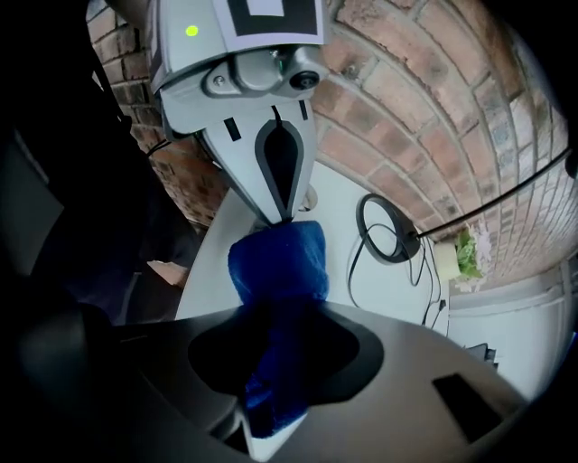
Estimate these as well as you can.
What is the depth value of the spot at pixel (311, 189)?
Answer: 209 mm.
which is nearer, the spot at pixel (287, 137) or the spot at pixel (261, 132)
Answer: The spot at pixel (261, 132).
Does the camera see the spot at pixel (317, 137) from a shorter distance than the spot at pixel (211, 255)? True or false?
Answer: False.
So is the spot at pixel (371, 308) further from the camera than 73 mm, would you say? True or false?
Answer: True.
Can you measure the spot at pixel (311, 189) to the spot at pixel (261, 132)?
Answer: 142 mm.
